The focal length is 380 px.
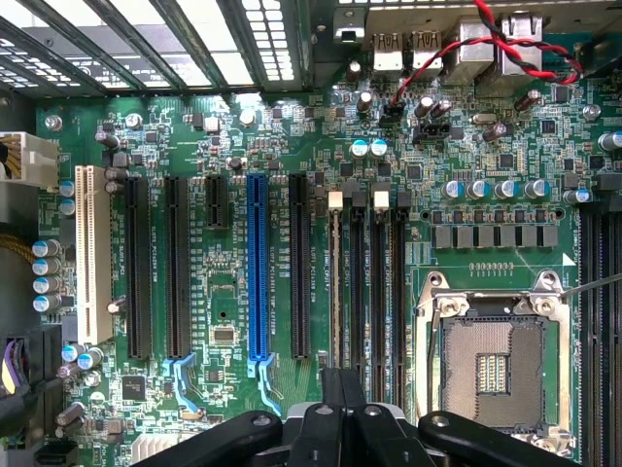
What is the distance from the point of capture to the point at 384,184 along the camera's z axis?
0.606 feet

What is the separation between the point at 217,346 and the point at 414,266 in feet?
0.35

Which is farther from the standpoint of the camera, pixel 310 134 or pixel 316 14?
pixel 310 134

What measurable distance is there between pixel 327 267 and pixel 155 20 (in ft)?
0.41

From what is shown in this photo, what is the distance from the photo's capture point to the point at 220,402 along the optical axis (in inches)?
7.66

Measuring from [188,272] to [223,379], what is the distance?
0.06m

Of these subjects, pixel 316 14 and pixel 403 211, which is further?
pixel 403 211

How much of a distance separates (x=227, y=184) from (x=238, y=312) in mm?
65

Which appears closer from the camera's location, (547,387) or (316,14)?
(316,14)

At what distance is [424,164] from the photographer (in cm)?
19.1

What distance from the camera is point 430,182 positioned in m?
0.19

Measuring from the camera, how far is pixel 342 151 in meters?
0.19

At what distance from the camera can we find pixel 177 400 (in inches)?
7.69

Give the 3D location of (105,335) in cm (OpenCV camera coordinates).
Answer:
(-10.1, 4.8, 18.7)

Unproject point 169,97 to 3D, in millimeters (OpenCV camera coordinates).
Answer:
(-72, -72, 195)

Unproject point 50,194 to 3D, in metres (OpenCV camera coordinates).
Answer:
(-0.134, -0.023, 0.195)

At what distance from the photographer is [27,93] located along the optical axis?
18.9cm

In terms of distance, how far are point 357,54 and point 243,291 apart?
5.09 inches

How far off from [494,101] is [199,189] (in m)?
0.15

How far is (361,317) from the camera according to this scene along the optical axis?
191 millimetres

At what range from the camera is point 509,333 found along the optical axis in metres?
0.19
